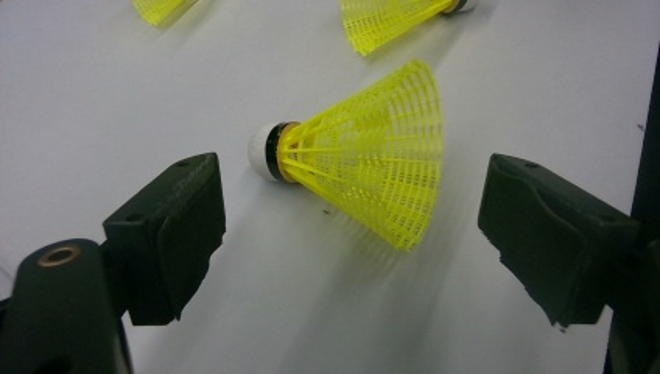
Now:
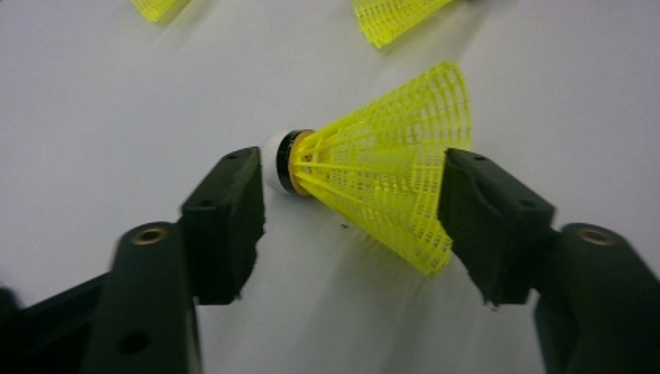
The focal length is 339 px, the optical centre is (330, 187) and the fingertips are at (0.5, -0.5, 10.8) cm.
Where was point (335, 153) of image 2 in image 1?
[318, 142]
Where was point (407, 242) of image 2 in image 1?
[383, 226]
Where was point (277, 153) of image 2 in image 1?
[266, 142]
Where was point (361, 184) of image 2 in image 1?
[342, 173]
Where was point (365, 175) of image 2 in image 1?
[345, 165]
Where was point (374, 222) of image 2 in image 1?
[355, 208]
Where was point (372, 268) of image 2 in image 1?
[350, 250]
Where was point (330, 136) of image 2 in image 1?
[314, 126]
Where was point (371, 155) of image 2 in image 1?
[350, 146]
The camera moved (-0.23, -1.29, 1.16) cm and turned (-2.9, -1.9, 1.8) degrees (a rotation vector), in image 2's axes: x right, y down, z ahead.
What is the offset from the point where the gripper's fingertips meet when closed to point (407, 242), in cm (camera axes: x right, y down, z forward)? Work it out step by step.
Same point in image 1: (383, 226)
Lens distortion: small
Corrected for the turn = (383, 226) rotated by (2.9, 1.9, -1.8) degrees = (395, 207)
Parallax in y = 207 - 242 = -35 px
Pixels from centre = 207 - 187 = 20 px
Depth = (focal length · move down - pixels from centre · move ahead) / parallax = (339 · (-1.29) - 20 · 1.16) / (-35) = (-437.31 - 23.2) / (-35) = -460.51 / (-35) = 13.2 cm
Right of the camera = (x - centre x) · depth / focal length = (407 - 330) · 13.2 / 339 = 3.0 cm
Down from the camera = (y - centre y) · depth / focal length = (242 - 187) · 13.2 / 339 = 2.1 cm
Offset = (right, down, depth) - fingertips = (3.0, 2.1, 13.2) - (0.5, -0.5, 10.8) = (2.5, 2.6, 2.4) cm
Between the fingers? no
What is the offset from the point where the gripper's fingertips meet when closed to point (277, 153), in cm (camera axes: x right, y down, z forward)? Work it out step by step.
Same point in image 1: (266, 142)
Lens distortion: small
Corrected for the turn = (266, 142) rotated by (2.9, 1.9, -1.8) degrees = (275, 127)
Parallax in y = 127 - 153 = -26 px
Pixels from centre = 127 - 187 = -60 px
Depth = (focal length · move down - pixels from centre · move ahead) / parallax = (339 · (-1.29) - (-60) · 1.16) / (-26) = (-437.31 - (-69.6)) / (-26) = -367.71 / (-26) = 14.1 cm
Right of the camera = (x - centre x) · depth / focal length = (277 - 330) · 14.1 / 339 = -2.2 cm
Down from the camera = (y - centre y) · depth / focal length = (153 - 187) · 14.1 / 339 = -1.4 cm
Offset = (right, down, depth) - fingertips = (-2.2, -1.4, 14.1) - (0.5, -0.5, 10.8) = (-2.7, -0.9, 3.3) cm
Between the fingers? no
